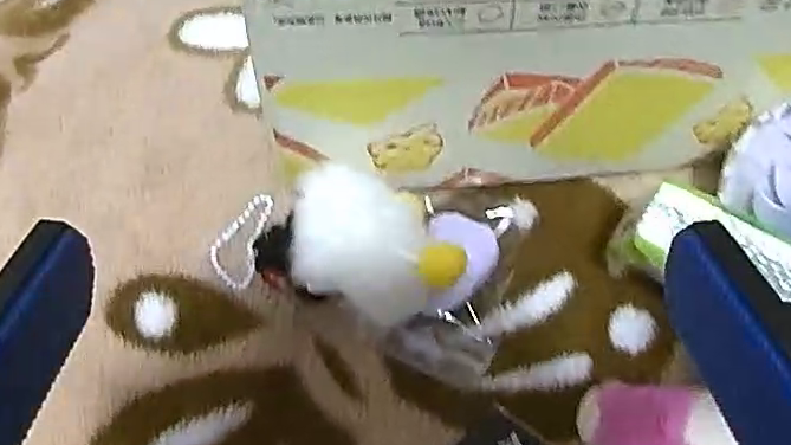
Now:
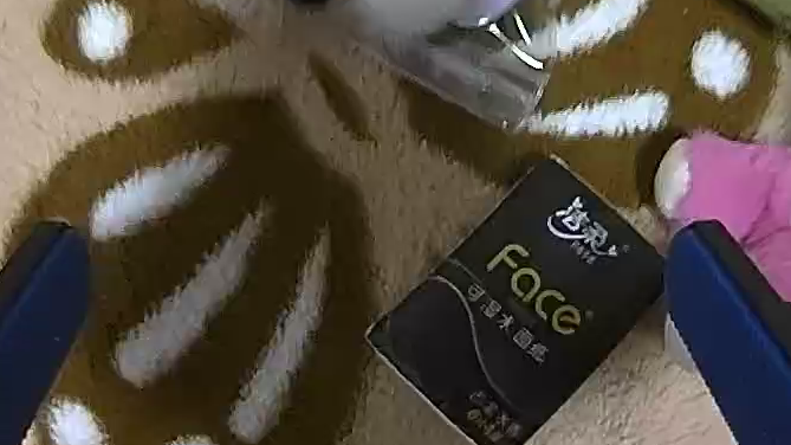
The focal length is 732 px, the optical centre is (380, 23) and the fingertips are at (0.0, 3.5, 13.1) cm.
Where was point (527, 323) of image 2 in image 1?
out of view
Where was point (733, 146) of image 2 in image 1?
[636, 389]
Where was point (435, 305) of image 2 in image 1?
out of view
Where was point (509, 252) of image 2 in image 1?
out of view
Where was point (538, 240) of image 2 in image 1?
out of view
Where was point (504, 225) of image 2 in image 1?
out of view
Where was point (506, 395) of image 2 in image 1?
out of view
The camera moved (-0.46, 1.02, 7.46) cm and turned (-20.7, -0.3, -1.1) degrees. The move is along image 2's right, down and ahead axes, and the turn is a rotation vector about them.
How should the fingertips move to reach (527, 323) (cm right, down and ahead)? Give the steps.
Same point in image 1: out of view, so can't triangulate
Depth ≈ 15.8 cm
Right of the camera ≈ 3.4 cm
Down from the camera ≈ 7.0 cm
Offset = (right, down, depth) − fingertips = (3.4, 7.0, 15.8) − (0.0, 3.5, 13.1) = (3.4, 3.5, 2.7) cm
Would the fingertips close on that exact spot? no
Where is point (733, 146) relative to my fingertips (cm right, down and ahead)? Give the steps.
Same point in image 1: (636, 389)
Lens distortion: large, but it mostly cancels out here
With the camera's turn undone = (636, 389) rotated by (20.7, 0.3, 1.1) degrees = (610, 103)
Parallax in x = 610 − 733 = -123 px
Pixels from centre = 610 − 380 = 230 px
Depth = (focal length × move right − pixels from centre × move ahead) / parallax = (732 × (-0.46) − 230 × 7.46) / (-123) = (-336.72 − 1715.8) / (-123) = -2052.52 / (-123) = 16.7 cm
Right of the camera ≈ 8.9 cm
Down from the camera ≈ 3.1 cm
Offset = (right, down, depth) − fingertips = (8.9, 3.1, 16.7) − (0.0, 3.5, 13.1) = (8.9, -0.4, 3.6) cm
Would the fingertips close on that exact spot? no
